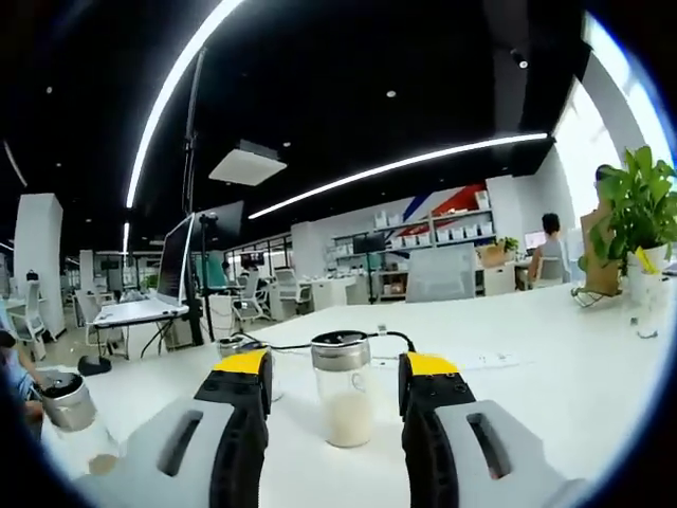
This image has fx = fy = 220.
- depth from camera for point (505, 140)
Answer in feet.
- roughly 8.0 feet
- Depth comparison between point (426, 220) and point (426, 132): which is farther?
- point (426, 220)
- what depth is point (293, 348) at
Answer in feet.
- roughly 1.6 feet
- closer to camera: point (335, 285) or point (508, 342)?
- point (508, 342)
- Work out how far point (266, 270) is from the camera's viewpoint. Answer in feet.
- roughly 17.3 feet
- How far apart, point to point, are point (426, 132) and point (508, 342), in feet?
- roughly 12.0 feet
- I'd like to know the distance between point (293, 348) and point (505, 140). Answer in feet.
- roughly 12.9 feet
